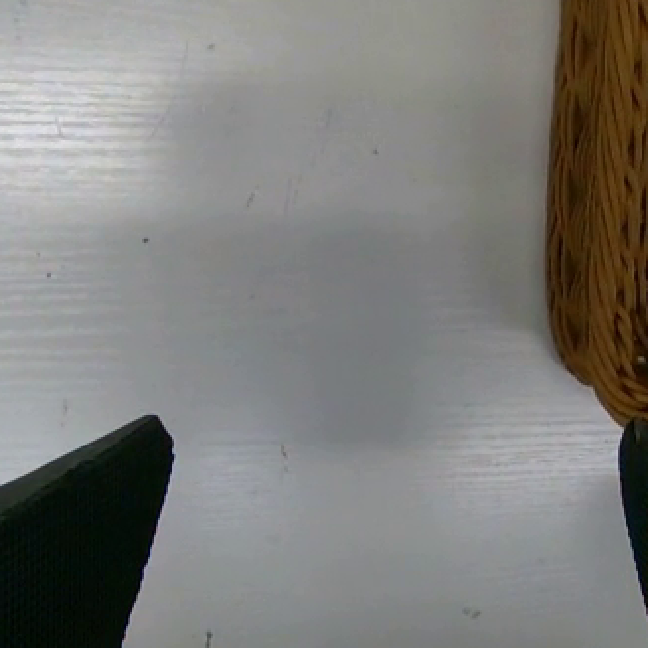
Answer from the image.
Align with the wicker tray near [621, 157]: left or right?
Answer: right
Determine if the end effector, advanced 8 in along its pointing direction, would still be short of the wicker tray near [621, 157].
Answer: no
